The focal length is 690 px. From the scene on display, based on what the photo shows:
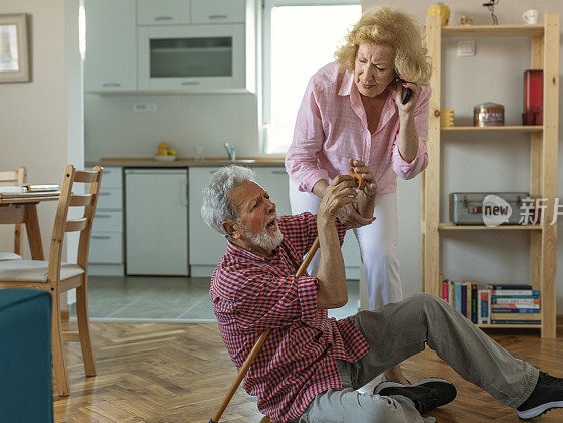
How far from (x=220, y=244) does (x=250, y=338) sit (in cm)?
352

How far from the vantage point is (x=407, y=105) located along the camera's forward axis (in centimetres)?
226

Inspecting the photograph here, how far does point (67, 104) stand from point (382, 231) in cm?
246

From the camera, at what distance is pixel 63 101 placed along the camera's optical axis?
416 cm

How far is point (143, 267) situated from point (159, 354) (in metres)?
2.56

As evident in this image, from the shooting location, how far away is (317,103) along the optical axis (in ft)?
8.02

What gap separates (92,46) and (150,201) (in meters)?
1.41

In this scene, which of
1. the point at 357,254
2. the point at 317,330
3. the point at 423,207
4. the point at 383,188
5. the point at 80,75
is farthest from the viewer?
the point at 357,254

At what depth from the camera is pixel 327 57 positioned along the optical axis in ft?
20.2

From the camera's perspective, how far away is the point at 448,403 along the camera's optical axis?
2.37m

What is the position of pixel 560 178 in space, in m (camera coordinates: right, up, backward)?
(1.54, 0.18, -3.77)

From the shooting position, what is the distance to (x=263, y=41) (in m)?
6.10

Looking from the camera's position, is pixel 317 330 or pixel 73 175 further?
pixel 73 175

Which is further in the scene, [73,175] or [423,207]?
[423,207]

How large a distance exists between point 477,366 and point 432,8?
221 centimetres

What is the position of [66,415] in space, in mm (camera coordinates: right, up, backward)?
(-735, -698, -2397)

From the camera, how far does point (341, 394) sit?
2012 millimetres

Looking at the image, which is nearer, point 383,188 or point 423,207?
point 383,188

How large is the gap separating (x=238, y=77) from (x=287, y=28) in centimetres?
76

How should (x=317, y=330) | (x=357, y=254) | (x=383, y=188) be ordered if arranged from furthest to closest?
(x=357, y=254) → (x=383, y=188) → (x=317, y=330)

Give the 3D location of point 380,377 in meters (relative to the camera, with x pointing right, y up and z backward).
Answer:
(0.37, -0.63, -2.61)

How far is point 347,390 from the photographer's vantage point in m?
2.03

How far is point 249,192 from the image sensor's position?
2003 mm
